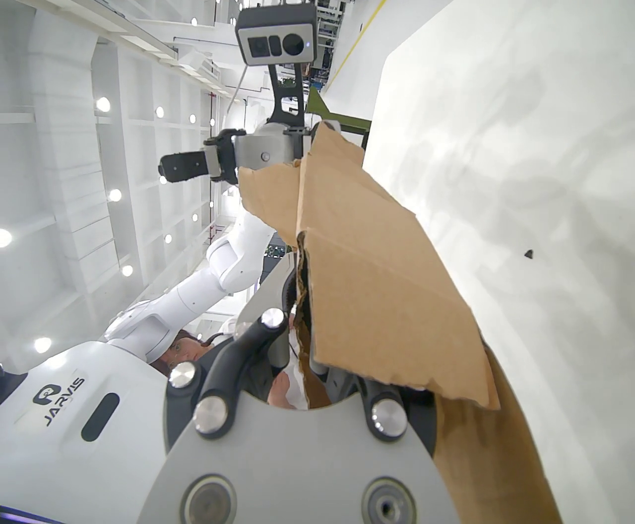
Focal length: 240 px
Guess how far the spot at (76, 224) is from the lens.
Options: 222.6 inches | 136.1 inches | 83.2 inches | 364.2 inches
136.1 inches

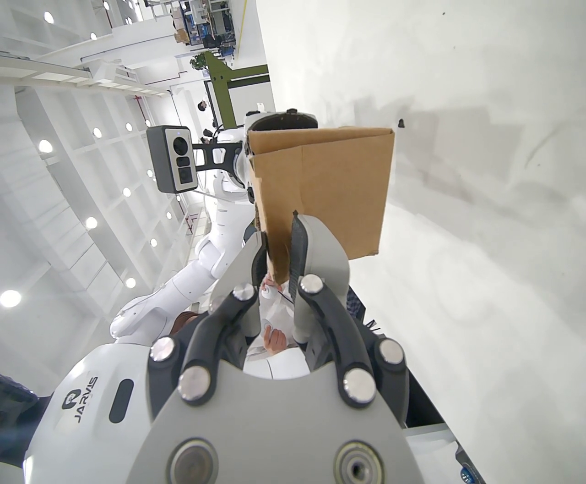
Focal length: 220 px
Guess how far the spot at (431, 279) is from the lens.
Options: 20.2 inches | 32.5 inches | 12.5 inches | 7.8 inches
7.8 inches

